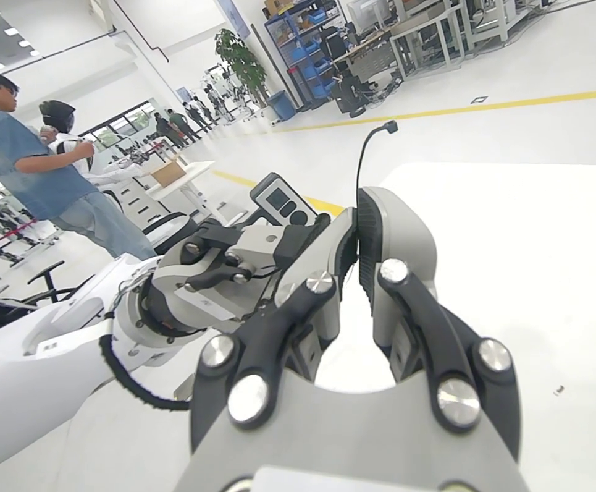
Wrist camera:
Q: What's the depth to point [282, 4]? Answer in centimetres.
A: The distance from the camera to point [282, 4] is 431.0 cm.
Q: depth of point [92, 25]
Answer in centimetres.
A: Point [92, 25] sits 614.4 cm from the camera.
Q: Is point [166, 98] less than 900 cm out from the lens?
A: yep
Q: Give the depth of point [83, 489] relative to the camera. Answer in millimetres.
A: Measured from the camera, point [83, 489] is 1630 mm away.
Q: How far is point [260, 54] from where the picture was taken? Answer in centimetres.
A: From the viewpoint of this photo, point [260, 54] is 502.4 cm away.
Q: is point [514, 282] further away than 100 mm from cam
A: yep
